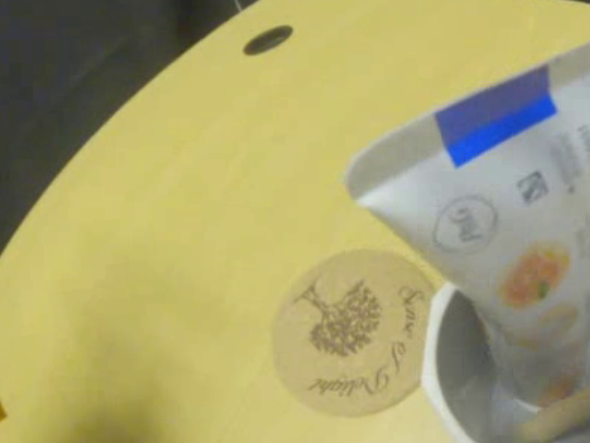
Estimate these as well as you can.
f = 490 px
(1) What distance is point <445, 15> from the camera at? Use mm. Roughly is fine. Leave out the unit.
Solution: 413
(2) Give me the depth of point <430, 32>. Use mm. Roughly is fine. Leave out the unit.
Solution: 399
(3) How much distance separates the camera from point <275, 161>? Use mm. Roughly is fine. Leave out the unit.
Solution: 363
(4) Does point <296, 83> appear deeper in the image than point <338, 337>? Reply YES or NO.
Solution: YES
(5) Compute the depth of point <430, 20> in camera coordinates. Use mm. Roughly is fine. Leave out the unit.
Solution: 416
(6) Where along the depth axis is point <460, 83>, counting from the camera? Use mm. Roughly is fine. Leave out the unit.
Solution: 332
